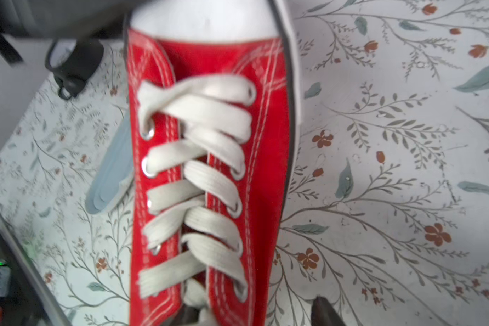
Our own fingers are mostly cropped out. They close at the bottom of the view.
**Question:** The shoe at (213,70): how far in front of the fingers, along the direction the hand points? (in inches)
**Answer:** 1.8

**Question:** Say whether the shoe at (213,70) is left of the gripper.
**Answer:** Yes.

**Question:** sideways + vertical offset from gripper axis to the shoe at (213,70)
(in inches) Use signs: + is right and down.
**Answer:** (-0.8, -3.2)

